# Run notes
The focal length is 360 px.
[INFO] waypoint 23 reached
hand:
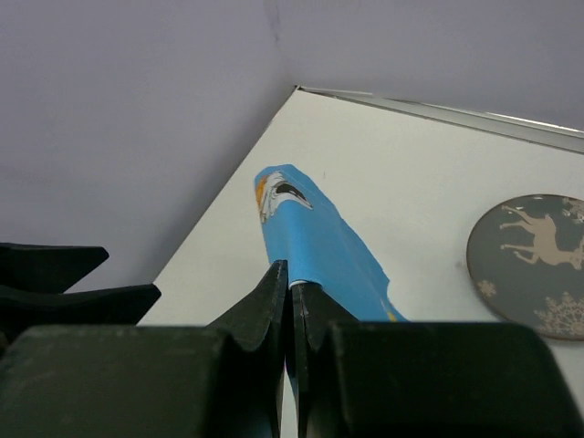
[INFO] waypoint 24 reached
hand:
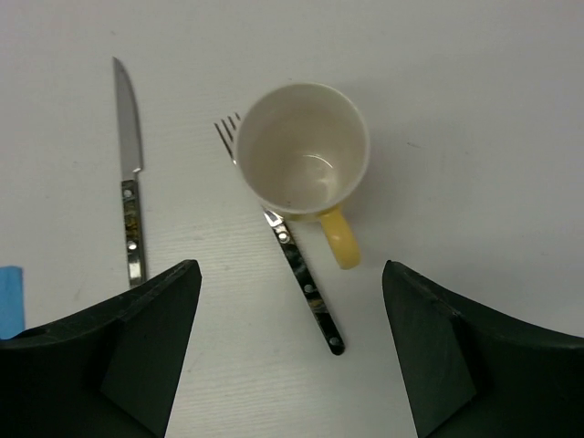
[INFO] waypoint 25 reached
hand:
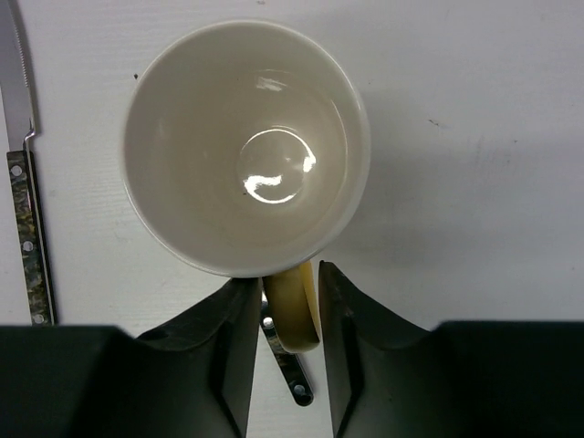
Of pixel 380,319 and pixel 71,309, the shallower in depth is pixel 380,319.
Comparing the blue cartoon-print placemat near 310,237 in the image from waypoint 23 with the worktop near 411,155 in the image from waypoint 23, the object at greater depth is the worktop.
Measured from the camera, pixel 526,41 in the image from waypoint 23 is 51 cm away.
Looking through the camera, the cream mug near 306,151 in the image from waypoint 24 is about 30 cm away.
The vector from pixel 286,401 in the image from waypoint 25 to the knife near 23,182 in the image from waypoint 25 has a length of 21 cm.
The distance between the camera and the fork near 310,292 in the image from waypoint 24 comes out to 29 cm.
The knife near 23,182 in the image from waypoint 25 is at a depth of 22 cm.
